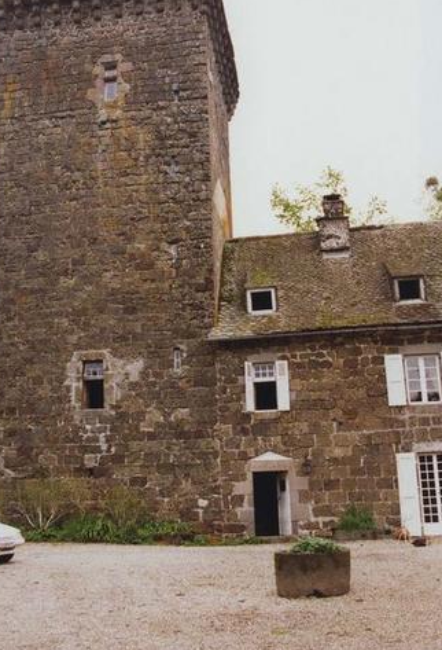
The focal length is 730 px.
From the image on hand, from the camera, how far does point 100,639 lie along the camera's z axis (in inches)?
297

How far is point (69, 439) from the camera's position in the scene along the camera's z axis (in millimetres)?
18346

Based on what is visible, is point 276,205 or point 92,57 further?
point 276,205

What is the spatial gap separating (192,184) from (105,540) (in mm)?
9387

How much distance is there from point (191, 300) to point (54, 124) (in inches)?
260

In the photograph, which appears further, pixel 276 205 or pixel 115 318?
pixel 276 205

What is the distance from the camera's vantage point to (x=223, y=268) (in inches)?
829

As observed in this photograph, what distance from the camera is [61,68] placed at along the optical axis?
68.1 ft

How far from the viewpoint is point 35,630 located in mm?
8106

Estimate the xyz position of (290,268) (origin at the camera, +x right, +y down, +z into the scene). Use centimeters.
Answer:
(196, -159, 2074)

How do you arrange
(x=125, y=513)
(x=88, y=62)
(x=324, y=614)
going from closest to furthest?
(x=324, y=614) → (x=125, y=513) → (x=88, y=62)

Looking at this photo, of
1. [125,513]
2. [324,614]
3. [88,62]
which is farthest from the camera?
[88,62]

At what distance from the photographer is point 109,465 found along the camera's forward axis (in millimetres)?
18011

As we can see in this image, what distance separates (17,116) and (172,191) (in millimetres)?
5275

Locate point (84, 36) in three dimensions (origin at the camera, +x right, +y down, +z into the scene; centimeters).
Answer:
(-393, -829, 2080)

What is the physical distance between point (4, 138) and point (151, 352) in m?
7.79

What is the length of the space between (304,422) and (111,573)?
698 centimetres

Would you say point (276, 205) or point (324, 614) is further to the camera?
point (276, 205)

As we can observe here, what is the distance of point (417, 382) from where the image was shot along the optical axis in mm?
17851

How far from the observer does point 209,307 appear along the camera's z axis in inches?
737

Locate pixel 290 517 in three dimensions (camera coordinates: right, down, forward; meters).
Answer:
(1.62, 4.51, 17.24)

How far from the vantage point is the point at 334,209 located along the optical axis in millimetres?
21562

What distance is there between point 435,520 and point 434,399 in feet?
9.20
